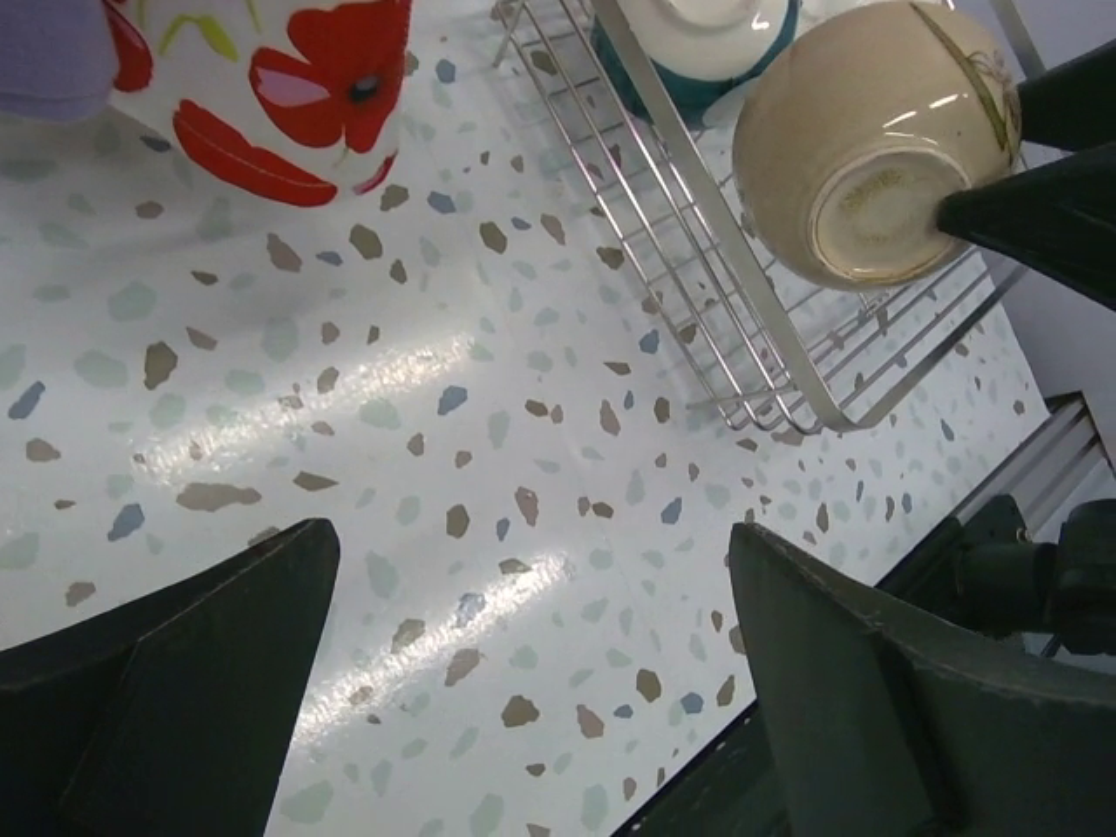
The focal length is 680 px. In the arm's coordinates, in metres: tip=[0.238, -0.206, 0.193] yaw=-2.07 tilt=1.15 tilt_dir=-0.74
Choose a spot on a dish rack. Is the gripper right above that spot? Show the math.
Dish rack: at (850, 365)
Going straight down, the gripper lands at: (352, 565)
Error right in the picture ≈ 0.350 m
Error up in the picture ≈ 0.156 m
Picture right, in the arm's axes = (cos(yaw), sin(yaw)) = (cos(-2.07), sin(-2.07)) = (-0.479, -0.878)
Picture up, in the arm's axes = (-sin(yaw), cos(yaw)) = (0.878, -0.479)
Move = error right * picture right + error up * picture up = 0.350 * (-0.479, -0.878) + 0.156 * (0.878, -0.479) = (-0.031, -0.382) m
Target = tip + move = (0.238, -0.206) + (-0.031, -0.382) = (0.207, -0.588) m
Distance to move = sqrt((-0.031)^2 + (-0.382)^2) = 0.383 m
Lined up (within 0.02 m)? 0.383 >= 0.02, so no
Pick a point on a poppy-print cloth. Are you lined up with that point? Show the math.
Poppy-print cloth: at (272, 91)
Going straight down, the gripper lands at: (352, 565)
Error right in the picture ≈ -0.061 m
Error up in the picture ≈ 0.123 m
Picture right, in the arm's axes = (cos(yaw), sin(yaw)) = (cos(-2.07), sin(-2.07)) = (-0.479, -0.878)
Picture up, in the arm's axes = (-sin(yaw), cos(yaw)) = (0.878, -0.479)
Move = error right * picture right + error up * picture up = -0.061 * (-0.479, -0.878) + 0.123 * (0.878, -0.479) = (0.137, -0.005) m
Target = tip + move = (0.238, -0.206) + (0.137, -0.005) = (0.375, -0.211) m
Distance to move = sqrt(0.137^2 + (-0.005)^2) = 0.137 m
Lined up (within 0.02 m)? 0.137 >= 0.02, so no
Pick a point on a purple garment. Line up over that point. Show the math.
Purple garment: at (56, 42)
Going straight down, the gripper lands at: (352, 565)
Error right in the picture ≈ -0.111 m
Error up in the picture ≈ 0.124 m
Picture right, in the arm's axes = (cos(yaw), sin(yaw)) = (cos(-2.07), sin(-2.07)) = (-0.479, -0.878)
Picture up, in the arm's axes = (-sin(yaw), cos(yaw)) = (0.878, -0.479)
Move = error right * picture right + error up * picture up = -0.111 * (-0.479, -0.878) + 0.124 * (0.878, -0.479) = (0.162, 0.038) m
Target = tip + move = (0.238, -0.206) + (0.162, 0.038) = (0.400, -0.168) m
Distance to move = sqrt(0.162^2 + 0.038^2) = 0.166 m
Already lined up (within 0.02 m)? 0.166 >= 0.02, so no
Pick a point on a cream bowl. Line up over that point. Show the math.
Cream bowl: at (884, 114)
Going straight down, the gripper lands at: (352, 565)
Error right in the picture ≈ 0.135 m
Error up in the picture ≈ 0.156 m
Picture right, in the arm's axes = (cos(yaw), sin(yaw)) = (cos(-2.07), sin(-2.07)) = (-0.479, -0.878)
Picture up, in the arm's axes = (-sin(yaw), cos(yaw)) = (0.878, -0.479)
Move = error right * picture right + error up * picture up = 0.135 * (-0.479, -0.878) + 0.156 * (0.878, -0.479) = (0.072, -0.193) m
Target = tip + move = (0.238, -0.206) + (0.072, -0.193) = (0.310, -0.399) m
Distance to move = sqrt(0.072^2 + (-0.193)^2) = 0.206 m
Already lined up (within 0.02 m)? 0.206 >= 0.02, so no
